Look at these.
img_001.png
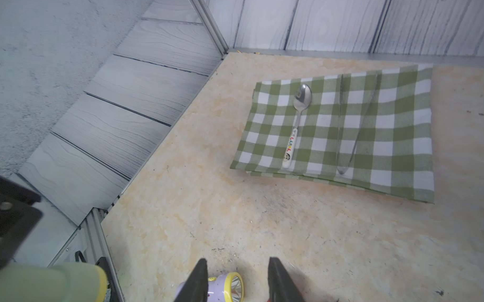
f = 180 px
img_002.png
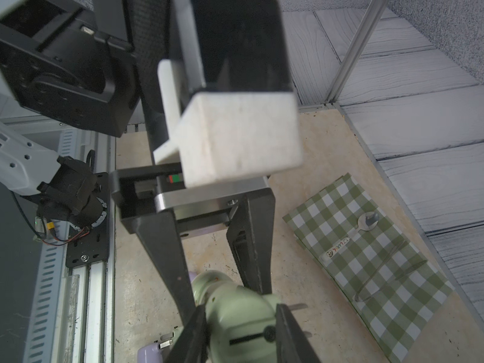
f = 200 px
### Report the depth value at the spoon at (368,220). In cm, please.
about 46.2 centimetres

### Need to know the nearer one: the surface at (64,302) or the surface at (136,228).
the surface at (136,228)

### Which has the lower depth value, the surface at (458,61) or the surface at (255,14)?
the surface at (255,14)

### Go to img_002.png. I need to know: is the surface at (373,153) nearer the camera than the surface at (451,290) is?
no

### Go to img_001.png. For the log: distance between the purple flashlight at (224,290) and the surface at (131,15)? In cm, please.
about 64.7 centimetres

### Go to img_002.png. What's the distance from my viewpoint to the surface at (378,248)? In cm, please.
about 44.5 centimetres

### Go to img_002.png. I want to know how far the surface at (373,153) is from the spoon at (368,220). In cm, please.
about 24.7 centimetres

